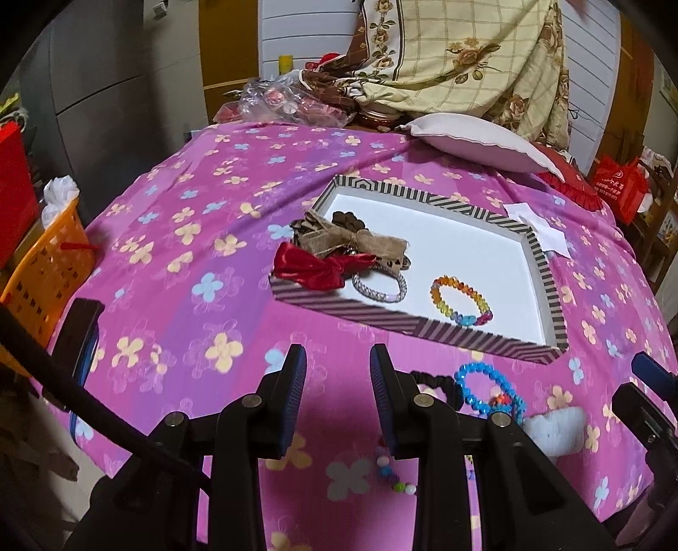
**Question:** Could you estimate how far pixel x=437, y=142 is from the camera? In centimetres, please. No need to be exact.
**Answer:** I'd say 48 cm.

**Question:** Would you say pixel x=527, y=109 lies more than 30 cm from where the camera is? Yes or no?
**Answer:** yes

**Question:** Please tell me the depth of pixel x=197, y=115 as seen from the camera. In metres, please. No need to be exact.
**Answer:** 1.10 m, roughly.

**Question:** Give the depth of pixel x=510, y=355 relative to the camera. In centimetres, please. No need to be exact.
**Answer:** 22 cm.

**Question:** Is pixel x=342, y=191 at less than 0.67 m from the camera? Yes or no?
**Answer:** yes

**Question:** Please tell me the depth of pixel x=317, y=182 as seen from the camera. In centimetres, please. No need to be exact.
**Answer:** About 40 cm.

